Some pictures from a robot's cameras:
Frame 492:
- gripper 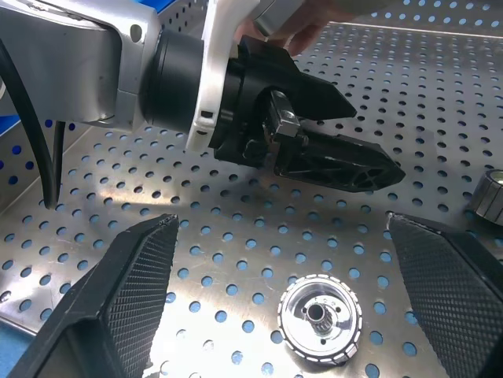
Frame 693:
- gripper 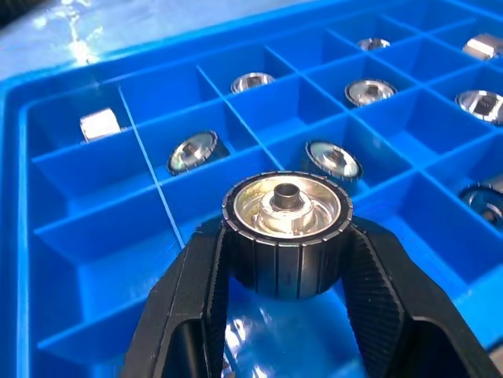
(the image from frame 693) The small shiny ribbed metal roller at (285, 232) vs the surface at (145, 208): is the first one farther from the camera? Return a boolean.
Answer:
false
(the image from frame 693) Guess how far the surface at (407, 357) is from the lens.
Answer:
~62 mm
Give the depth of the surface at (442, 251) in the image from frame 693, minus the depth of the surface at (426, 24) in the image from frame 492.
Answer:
-200 mm
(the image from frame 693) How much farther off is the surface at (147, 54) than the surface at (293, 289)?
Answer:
~112 mm
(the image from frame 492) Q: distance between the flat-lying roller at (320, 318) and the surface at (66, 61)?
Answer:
~148 mm
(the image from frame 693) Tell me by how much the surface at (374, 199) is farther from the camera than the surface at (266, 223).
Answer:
~55 mm
